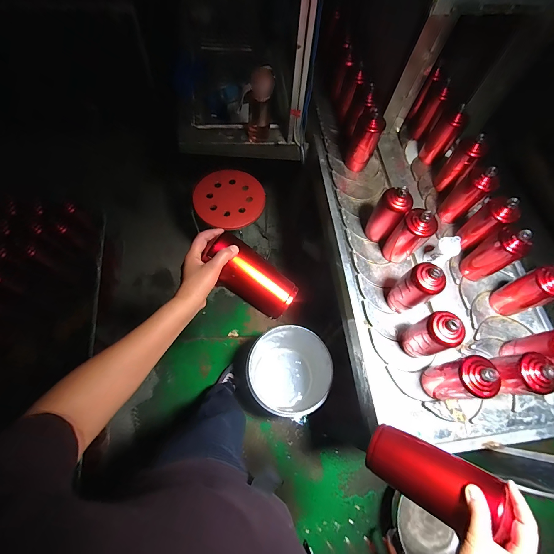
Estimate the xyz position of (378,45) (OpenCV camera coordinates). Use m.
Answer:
(0.359, -0.824, 1.061)

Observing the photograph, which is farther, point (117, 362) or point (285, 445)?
point (285, 445)

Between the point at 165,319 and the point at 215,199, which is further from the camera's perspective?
the point at 215,199

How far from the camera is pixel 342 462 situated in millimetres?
1279

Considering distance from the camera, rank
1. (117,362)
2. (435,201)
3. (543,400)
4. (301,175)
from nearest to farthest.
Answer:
1. (117,362)
2. (543,400)
3. (435,201)
4. (301,175)

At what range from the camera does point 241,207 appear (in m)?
1.277

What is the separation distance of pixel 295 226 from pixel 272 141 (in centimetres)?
62.4

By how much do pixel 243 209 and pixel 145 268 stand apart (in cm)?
88.8

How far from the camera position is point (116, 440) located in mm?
1259

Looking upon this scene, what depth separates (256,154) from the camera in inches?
44.10

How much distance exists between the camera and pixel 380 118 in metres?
0.868

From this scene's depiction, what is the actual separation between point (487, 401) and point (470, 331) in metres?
0.177

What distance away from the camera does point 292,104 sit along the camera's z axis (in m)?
0.942

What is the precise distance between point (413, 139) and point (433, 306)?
652 mm

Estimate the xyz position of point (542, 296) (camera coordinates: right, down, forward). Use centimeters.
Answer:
(64.4, 4.8, 72.4)

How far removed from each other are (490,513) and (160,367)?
50.80 inches

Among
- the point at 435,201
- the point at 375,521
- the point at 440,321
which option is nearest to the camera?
the point at 440,321

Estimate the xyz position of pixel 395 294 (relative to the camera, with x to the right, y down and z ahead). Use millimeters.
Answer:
(307, 45, 773)

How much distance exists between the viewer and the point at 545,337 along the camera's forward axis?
687 mm

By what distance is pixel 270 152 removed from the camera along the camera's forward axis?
1.107 metres

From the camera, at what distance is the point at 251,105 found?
3.122 ft

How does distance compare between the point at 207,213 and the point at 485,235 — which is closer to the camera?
the point at 485,235

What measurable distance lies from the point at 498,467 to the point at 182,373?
3.904 feet
